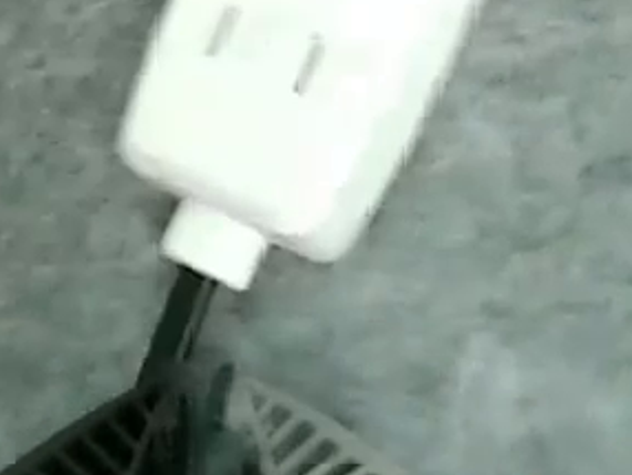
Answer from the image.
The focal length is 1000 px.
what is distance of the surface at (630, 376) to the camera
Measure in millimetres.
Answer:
About 86 millimetres.
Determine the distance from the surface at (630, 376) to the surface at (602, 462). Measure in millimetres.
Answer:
They're about 8 millimetres apart.
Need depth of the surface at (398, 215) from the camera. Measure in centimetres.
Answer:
Close to 9.2 centimetres.
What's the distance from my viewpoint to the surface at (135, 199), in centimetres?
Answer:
It's roughly 9.8 centimetres from the lens.
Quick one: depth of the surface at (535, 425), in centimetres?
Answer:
Around 8.7 centimetres.
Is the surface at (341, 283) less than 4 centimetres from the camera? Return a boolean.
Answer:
False
